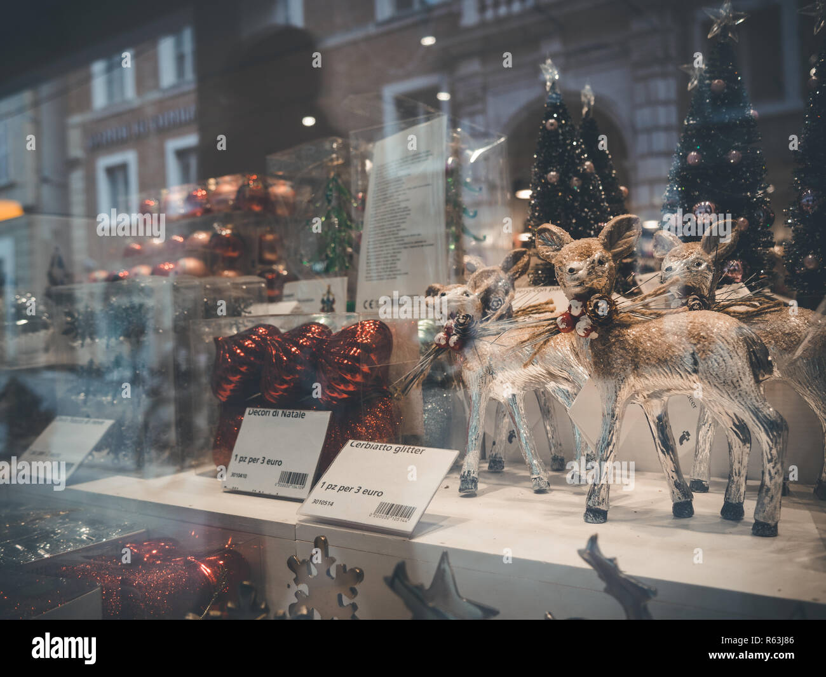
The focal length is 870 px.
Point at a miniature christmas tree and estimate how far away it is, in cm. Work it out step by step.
Location: (562, 178)
Edge pixels: (549, 58), (553, 282)
Apparent span = √((553 − 549)² + (282 − 58)²) = 224 px
Physical span ≈ 17.5 cm
Depth = focal length × physical span ÷ apparent span = 870 × 17.5 ÷ 224 = 68.0 cm
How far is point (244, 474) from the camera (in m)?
0.649
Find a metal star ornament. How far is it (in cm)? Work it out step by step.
Location: (436, 595)
Edge pixels: (385, 576), (493, 616)
Apparent span = √((493 − 385)² + (616 − 576)²) = 115 px
Physical span ≈ 6.1 cm
Depth = focal length × physical span ÷ apparent span = 870 × 6.1 ÷ 115 = 46.1 cm
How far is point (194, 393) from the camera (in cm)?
74.4
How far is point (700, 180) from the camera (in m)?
0.574
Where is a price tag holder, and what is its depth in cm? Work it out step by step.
Location: (379, 486)
Edge pixels: (298, 509), (455, 459)
Apparent span = √((455 − 298)² + (509 − 459)²) = 165 px
Physical span ≈ 10.4 cm
Depth = focal length × physical span ÷ apparent span = 870 × 10.4 ÷ 165 = 54.8 cm
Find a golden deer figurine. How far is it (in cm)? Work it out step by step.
Location: (665, 365)
Edge pixels: (546, 224), (779, 519)
Apparent span = √((779 − 546)² + (519 − 224)²) = 376 px
Physical span ≈ 22.5 cm
Depth = focal length × physical span ÷ apparent span = 870 × 22.5 ÷ 376 = 52.1 cm
